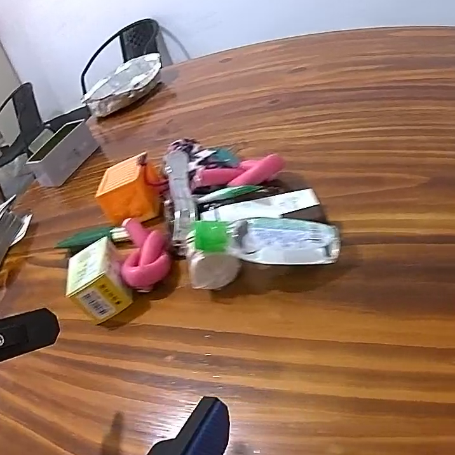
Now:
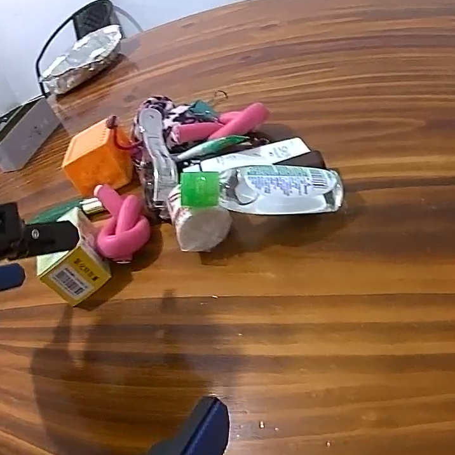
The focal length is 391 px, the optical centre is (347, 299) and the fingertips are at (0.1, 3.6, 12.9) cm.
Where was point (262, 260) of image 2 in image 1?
[263, 302]
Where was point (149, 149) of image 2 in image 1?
[173, 190]
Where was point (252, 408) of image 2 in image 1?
[241, 432]
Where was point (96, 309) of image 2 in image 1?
[116, 330]
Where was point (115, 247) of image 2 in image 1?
[138, 277]
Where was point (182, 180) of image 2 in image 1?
[197, 226]
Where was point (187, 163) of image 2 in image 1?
[207, 206]
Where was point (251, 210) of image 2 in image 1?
[255, 258]
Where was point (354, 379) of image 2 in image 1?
[329, 417]
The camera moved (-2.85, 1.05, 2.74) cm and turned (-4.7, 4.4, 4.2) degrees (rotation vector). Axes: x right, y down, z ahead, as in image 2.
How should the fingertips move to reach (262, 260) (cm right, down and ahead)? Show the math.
Same point in image 1: (263, 302)
Lens distortion: small
With the camera's turn undone = (263, 302) rotated by (4.7, -4.4, -4.2) degrees = (230, 277)
Parallax in x = 230 - 262 = -32 px
Pixels from centre = 230 - 347 = -117 px
Depth = (focal length × move right - pixels from centre × move ahead) / parallax = (391 × (-2.85) - (-117) × 2.74) / (-32) = (-1114.35 - (-320.58)) / (-32) = -793.77 / (-32) = 24.8 cm
Right of the camera = (x - centre x) × depth / focal length = (262 - 347) × 24.8 / 391 = -5.4 cm
Down from the camera = (y - centre y) × depth / focal length = (260 - 299) × 24.8 / 391 = -2.5 cm
Offset = (right, down, depth) - fingertips = (-5.4, -2.5, 24.8) - (0.1, 3.6, 12.9) = (-5.5, -6.1, 11.9) cm
Would closing now pinch that exact spot? no
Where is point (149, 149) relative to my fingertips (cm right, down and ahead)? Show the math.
Same point in image 1: (173, 190)
Lens distortion: too large to triangulate
Depth ≈ 27.1 cm
Right of the camera ≈ -16.1 cm
Down from the camera ≈ -12.2 cm
Offset = (right, down, depth) - fingertips = (-16.1, -12.2, 27.1) - (0.1, 3.6, 12.9) = (-16.2, -15.8, 14.2) cm
Would closing now pinch that exact spot? no
